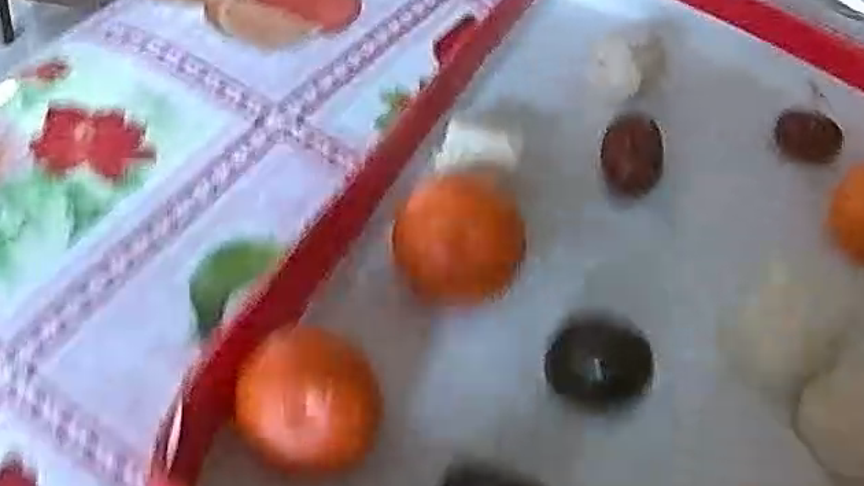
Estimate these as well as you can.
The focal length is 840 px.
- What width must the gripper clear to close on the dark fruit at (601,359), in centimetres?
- 2.8 cm
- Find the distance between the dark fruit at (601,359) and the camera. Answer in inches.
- 8.1 in
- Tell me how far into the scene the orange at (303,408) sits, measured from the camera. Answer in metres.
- 0.179 m
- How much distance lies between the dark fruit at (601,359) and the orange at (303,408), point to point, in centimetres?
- 7.5 cm
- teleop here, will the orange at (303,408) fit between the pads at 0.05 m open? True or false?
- True
